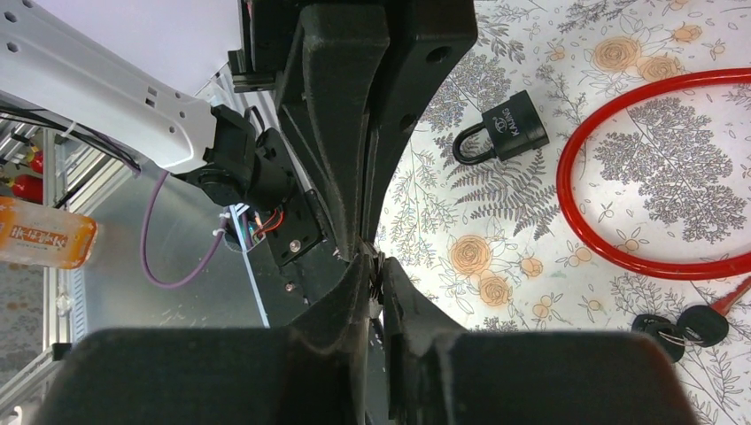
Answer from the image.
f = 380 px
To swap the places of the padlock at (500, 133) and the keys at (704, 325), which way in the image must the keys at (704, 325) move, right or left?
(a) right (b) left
b
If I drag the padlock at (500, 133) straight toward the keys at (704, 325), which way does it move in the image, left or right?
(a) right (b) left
a
